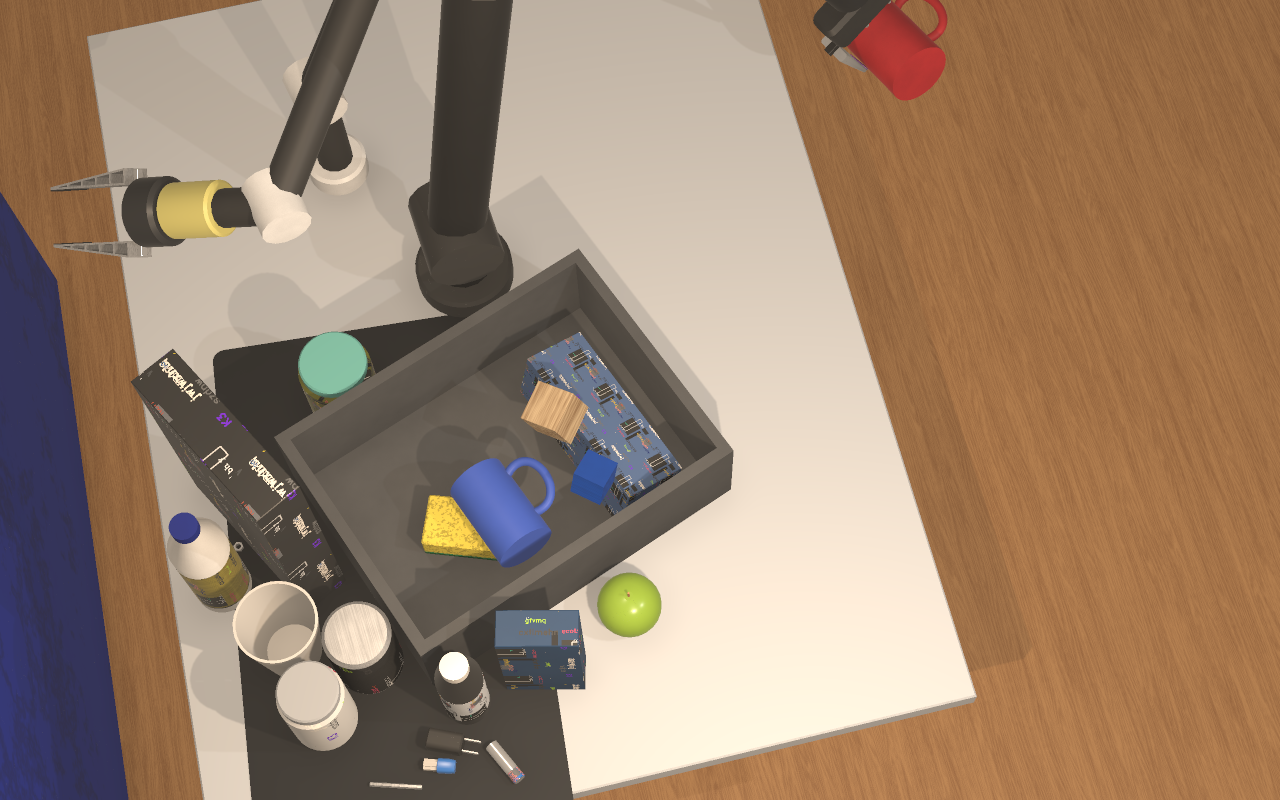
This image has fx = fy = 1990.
distance from camera to the box at 604,420: 221 cm
the jar at 316,705 to pixel 453,566 straight line: 25 cm
the jar at 316,705 depth estimate: 205 cm
farther target (the battery at 505,762, pixel 854,779): pixel 854,779
the box at 604,420 to pixel 64,658 dist: 85 cm
estimated depth of pixel 2,496: 244 cm
pixel 641,457 distance from lens: 219 cm
